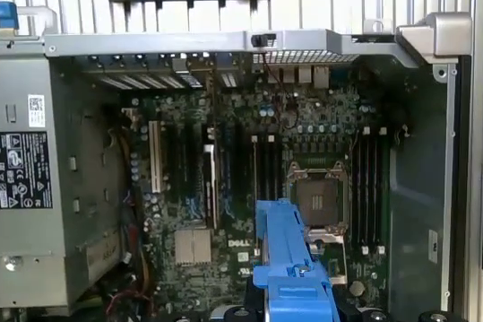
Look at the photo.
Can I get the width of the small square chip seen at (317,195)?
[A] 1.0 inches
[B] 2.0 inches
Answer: B
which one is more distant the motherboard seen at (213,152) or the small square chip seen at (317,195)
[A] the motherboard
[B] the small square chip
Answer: B
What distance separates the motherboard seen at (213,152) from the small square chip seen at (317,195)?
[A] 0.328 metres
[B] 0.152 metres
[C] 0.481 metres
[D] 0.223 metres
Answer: B
